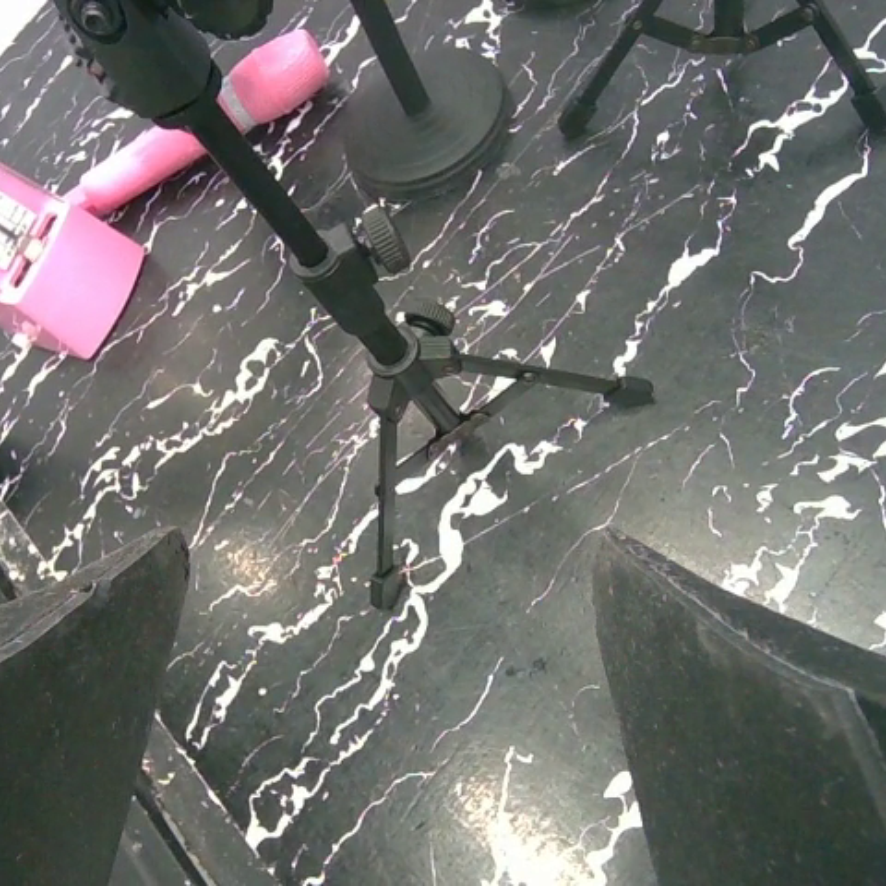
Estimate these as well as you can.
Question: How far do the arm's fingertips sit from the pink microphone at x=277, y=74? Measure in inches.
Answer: 17.4 inches, roughly.

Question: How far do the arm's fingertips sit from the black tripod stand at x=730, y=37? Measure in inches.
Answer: 14.3 inches, roughly.

